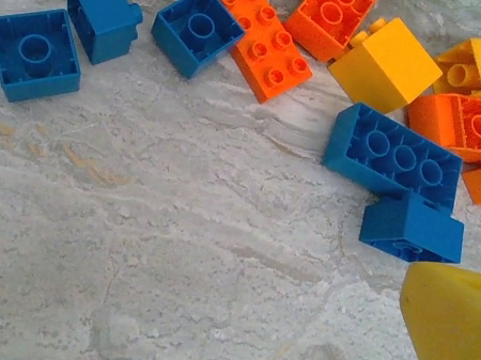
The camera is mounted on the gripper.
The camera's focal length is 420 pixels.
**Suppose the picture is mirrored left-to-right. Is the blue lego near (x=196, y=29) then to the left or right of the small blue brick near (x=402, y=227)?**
Right

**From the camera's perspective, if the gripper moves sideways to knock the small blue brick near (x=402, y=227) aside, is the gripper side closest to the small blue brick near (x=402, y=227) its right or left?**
Right

